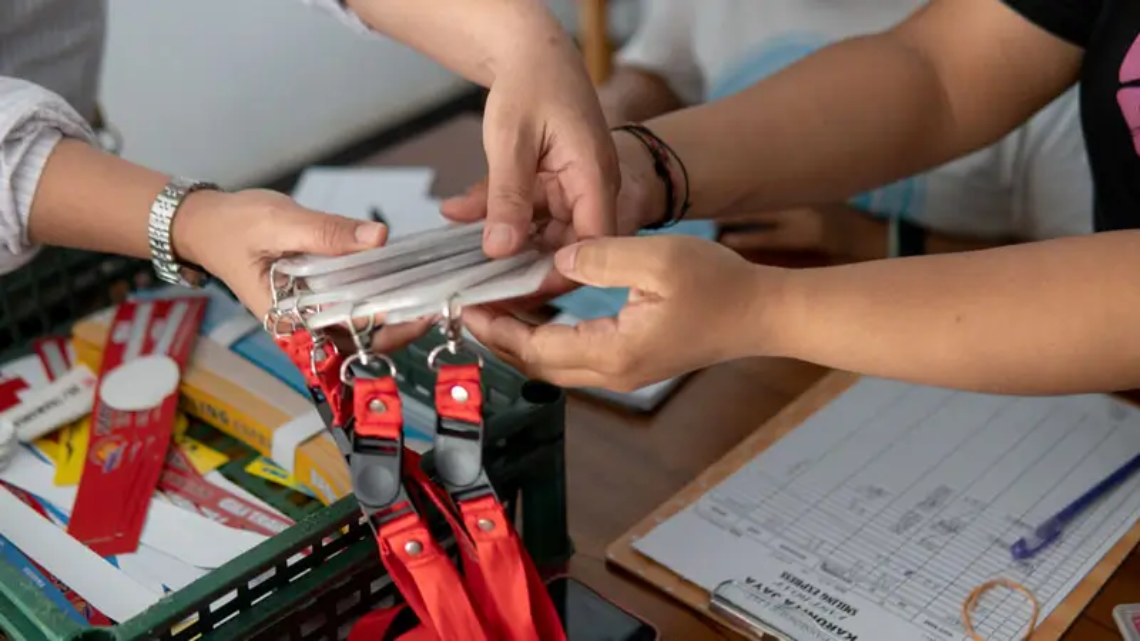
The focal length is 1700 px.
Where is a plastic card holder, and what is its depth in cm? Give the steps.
Location: (421, 292)
Edge pixels: (309, 326), (540, 255)
Apparent span = √((540 − 309)² + (326 − 255)²) = 242 px
Real span ≈ 10.7 cm
Distance = focal length × real span / apparent span = 1700 × 10.7 / 242 = 75.2 cm
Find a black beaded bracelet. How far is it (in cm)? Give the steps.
Location: (661, 173)
Edge pixels: (644, 126), (680, 220)
Apparent span = √((680 − 644)² + (220 − 126)²) = 101 px
Real span ≈ 5.6 cm
Distance = focal length × real span / apparent span = 1700 × 5.6 / 101 = 94.3 cm
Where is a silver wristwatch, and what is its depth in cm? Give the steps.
Location: (164, 232)
Edge pixels: (171, 284), (174, 178)
Apparent span = √((174 − 171)² + (284 − 178)²) = 106 px
Real span ≈ 5.3 cm
Distance = focal length × real span / apparent span = 1700 × 5.3 / 106 = 85.0 cm
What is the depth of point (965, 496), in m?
0.895
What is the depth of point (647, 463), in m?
0.927
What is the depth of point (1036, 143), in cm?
113.0
